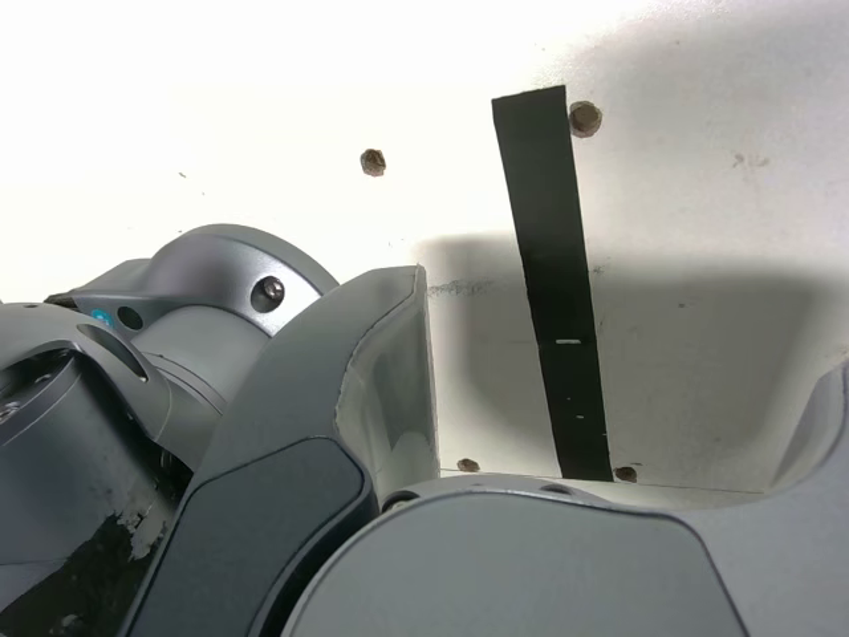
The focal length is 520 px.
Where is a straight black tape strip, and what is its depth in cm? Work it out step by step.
Location: (551, 279)
Endpoints: (527, 290), (589, 282)
Span in pixels = sqrt((589 - 527)**2 + (290 - 282)**2) = 63 px
Actual span ~ 2.0 cm
Distance = focal length * actual span / span in pixels = 520 * 2.0 / 63 = 16.5 cm
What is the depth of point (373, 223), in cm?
17.6
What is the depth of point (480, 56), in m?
0.14
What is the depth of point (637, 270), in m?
0.15
